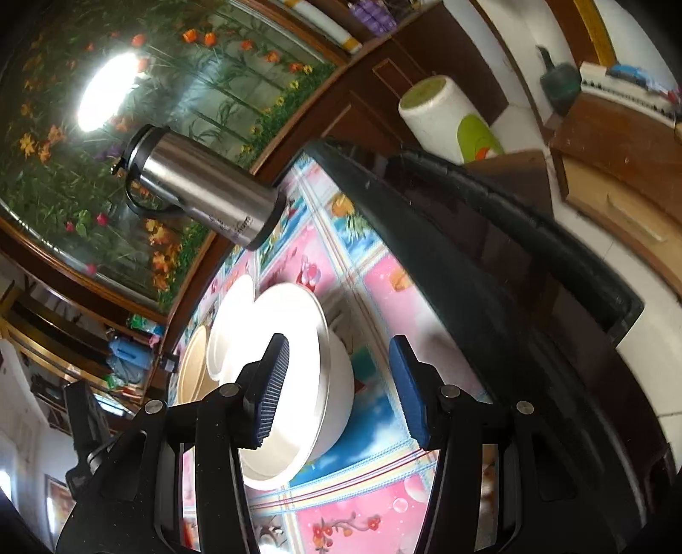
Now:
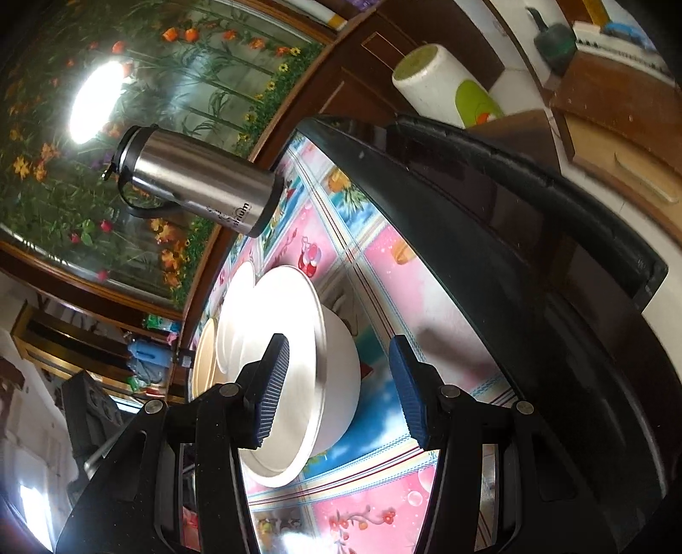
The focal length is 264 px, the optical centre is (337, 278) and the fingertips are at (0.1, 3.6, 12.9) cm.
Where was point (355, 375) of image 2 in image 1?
[349, 389]
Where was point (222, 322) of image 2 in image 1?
[214, 331]
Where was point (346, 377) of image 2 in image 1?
[341, 389]
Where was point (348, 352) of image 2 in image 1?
[344, 366]
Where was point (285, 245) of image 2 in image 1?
[284, 262]
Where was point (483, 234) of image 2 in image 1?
[475, 270]
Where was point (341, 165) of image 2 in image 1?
[346, 192]
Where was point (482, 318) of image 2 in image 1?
[471, 345]
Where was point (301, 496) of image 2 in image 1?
[284, 504]
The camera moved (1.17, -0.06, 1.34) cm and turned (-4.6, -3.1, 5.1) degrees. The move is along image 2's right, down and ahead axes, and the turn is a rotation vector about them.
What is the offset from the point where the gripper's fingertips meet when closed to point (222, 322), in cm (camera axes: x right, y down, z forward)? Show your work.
Same point in image 1: (214, 331)
Lens distortion: too large to triangulate
Estimated depth ≈ 33.1 cm
Right of the camera ≈ -15.6 cm
Down from the camera ≈ 5.9 cm
From the fingertips = (right, down, depth) - fingertips = (-15.6, 5.9, 33.1) - (0.1, 3.6, 12.9) = (-15.7, 2.3, 20.2) cm
Is that point where the fingertips would close? no
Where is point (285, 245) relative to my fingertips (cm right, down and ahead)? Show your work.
Same point in image 1: (284, 262)
Lens distortion: small
Corrected for the turn = (284, 262) rotated by (4.6, 3.1, -5.1) degrees = (296, 245)
Shift in x = 296 - 285 = 11 px
Pixels from centre = 296 - 337 = -41 px
Depth = (focal length · move right - pixels from centre · move ahead) / shift = (264 · 1.17 - (-41) · 1.34) / 11 = (308.88 - (-54.94)) / 11 = 363.82 / 11 = 33.1 cm
Right of the camera ≈ -6.6 cm
Down from the camera ≈ -4.3 cm
From the fingertips = (right, down, depth) - fingertips = (-6.6, -4.3, 33.1) - (0.1, 3.6, 12.9) = (-6.7, -7.9, 20.2) cm
Is that point where the fingertips would close? no
